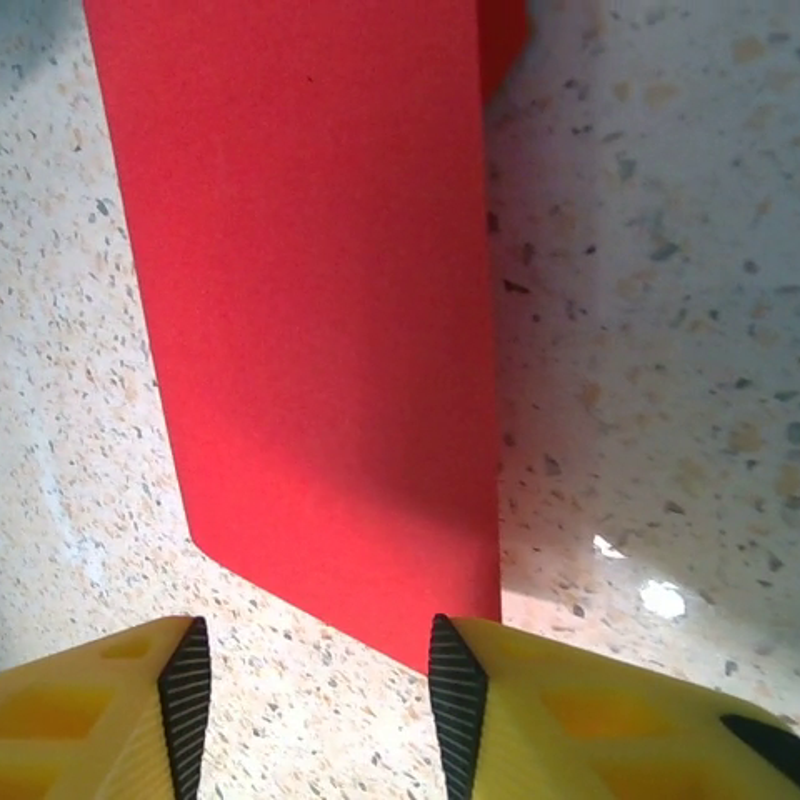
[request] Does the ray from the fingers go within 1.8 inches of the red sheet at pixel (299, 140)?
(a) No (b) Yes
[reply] a
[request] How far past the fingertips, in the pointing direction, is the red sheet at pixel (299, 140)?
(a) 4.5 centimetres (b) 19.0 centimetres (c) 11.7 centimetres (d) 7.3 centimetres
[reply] a
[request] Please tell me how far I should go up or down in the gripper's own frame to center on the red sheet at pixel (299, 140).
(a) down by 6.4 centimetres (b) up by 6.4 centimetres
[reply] b
